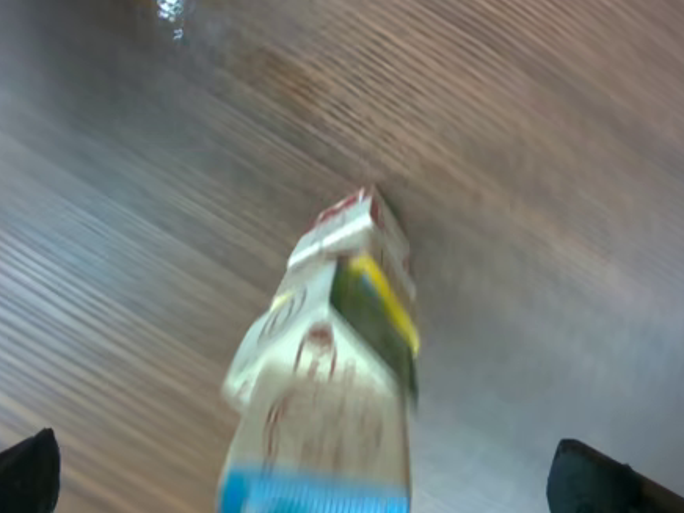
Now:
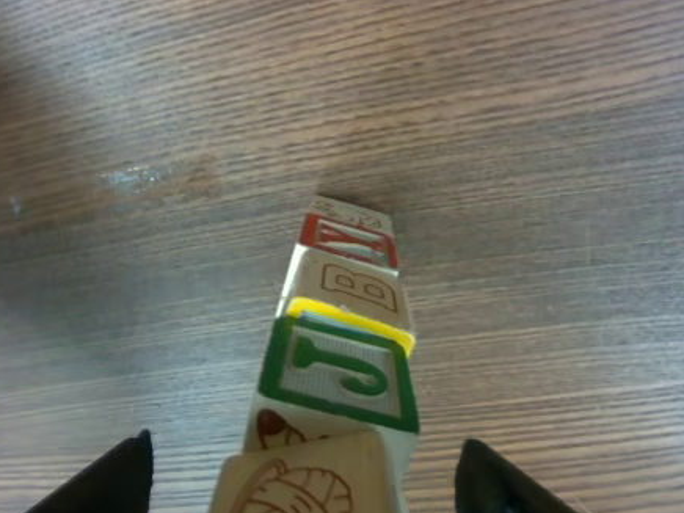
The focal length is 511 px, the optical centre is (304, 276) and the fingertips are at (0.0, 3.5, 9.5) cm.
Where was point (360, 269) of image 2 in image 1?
[397, 271]
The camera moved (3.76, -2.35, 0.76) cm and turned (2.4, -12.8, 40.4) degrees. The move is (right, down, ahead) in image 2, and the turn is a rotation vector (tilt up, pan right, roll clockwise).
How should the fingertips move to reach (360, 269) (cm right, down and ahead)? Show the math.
Same point in image 1: (397, 271)
Lens distortion: small
Corrected for the turn = (397, 271) rotated by (-2.4, 12.8, -40.4) degrees = (492, 188)
Shift in x = 492 - 360 = 132 px
Pixels from centre = 492 - 304 = 188 px
Depth = (focal length · move right - pixels from centre · move ahead) / shift = (511 · 3.76 - 188 · 0.76) / 132 = (1921.36 - 142.88) / 132 = 1778.48 / 132 = 13.5 cm
Right of the camera = (x - centre x) · depth / focal length = (360 - 304) · 13.5 / 511 = 1.5 cm
Down from the camera = (y - centre y) · depth / focal length = (269 - 276) · 13.5 / 511 = -0.2 cm
From the fingertips = (right, down, depth) - fingertips = (1.5, -0.2, 13.5) - (0.0, 3.5, 9.5) = (1.5, -3.7, 4.0) cm
If I closed now, would that point be between the fingertips? no
